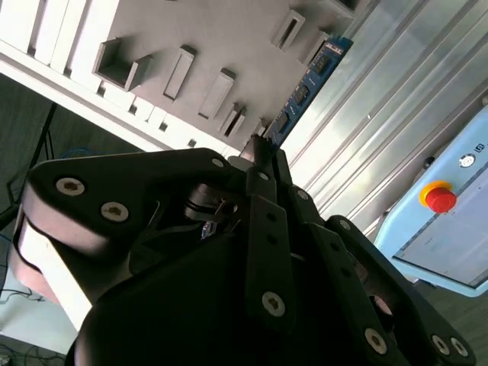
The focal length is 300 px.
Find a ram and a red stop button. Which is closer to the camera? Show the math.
Ram: at (309, 85), depth ≈ 15.6 cm
Red stop button: at (440, 198), depth ≈ 33.7 cm
Comparison: 15.6 < 33.7
Closer: ram
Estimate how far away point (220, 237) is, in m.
0.089
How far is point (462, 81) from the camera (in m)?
0.328
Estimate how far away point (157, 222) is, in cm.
10.0
